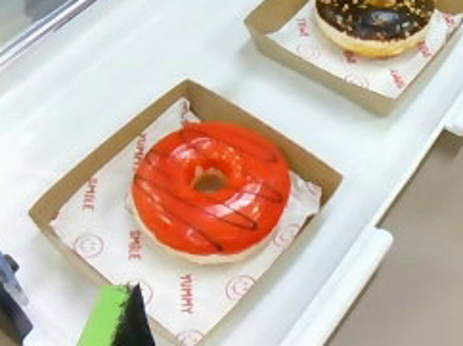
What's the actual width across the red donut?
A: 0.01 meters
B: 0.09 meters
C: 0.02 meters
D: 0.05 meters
B: 0.09 meters
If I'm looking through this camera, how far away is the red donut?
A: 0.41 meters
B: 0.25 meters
A: 0.41 meters
